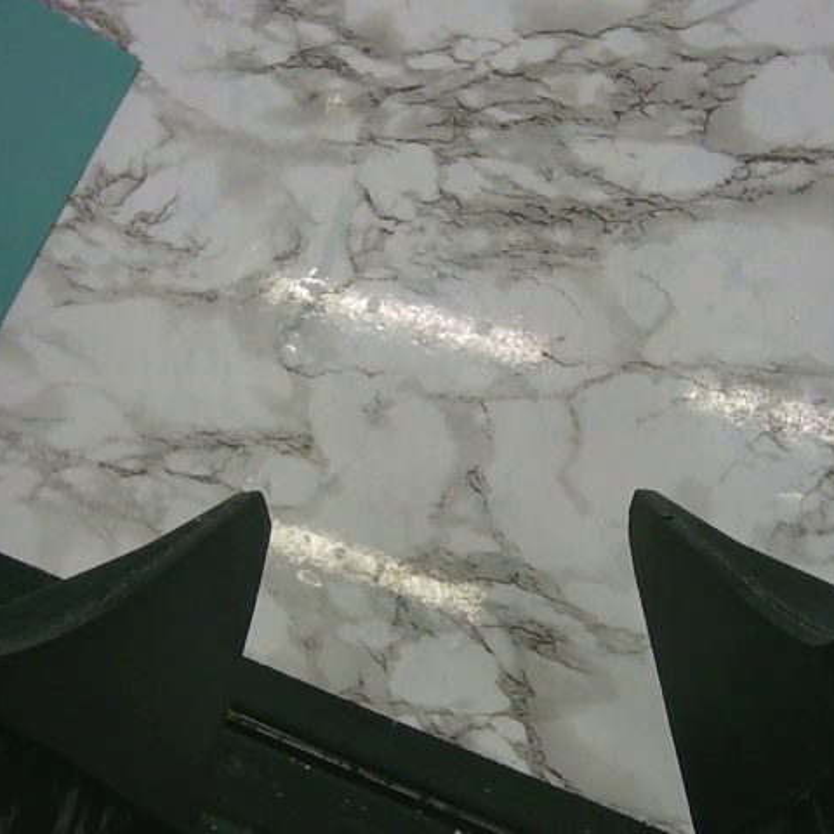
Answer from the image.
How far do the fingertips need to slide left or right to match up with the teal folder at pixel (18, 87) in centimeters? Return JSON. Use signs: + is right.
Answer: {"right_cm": -25.6}
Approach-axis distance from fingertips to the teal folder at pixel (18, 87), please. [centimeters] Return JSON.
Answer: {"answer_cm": 32.2}
